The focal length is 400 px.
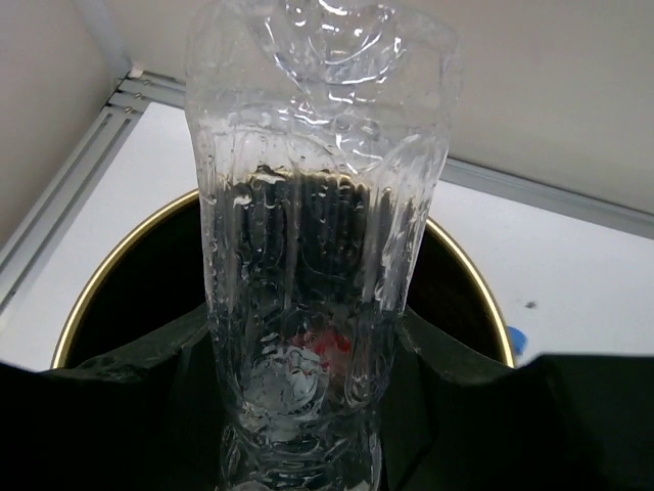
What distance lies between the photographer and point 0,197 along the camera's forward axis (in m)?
0.481

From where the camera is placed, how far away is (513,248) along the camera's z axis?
1.721 ft

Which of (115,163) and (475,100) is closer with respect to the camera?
(475,100)

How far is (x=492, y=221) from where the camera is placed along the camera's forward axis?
540 millimetres

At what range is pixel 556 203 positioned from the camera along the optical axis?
561mm

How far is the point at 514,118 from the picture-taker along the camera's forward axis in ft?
1.636

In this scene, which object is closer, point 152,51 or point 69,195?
point 69,195

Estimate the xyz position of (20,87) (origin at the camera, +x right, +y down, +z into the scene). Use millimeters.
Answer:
(-361, -191, 468)

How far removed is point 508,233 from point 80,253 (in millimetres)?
542

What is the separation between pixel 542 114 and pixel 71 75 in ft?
2.000

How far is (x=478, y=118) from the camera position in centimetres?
51.5

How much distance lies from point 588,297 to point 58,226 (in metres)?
0.673

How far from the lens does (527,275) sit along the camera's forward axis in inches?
20.02

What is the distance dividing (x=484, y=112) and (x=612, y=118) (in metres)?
0.140

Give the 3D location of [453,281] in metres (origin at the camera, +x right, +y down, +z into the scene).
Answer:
(0.069, 0.018, 0.221)

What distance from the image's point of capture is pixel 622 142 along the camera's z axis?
482 mm

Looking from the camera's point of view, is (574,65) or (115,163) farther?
(115,163)

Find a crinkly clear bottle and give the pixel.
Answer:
(317, 184)
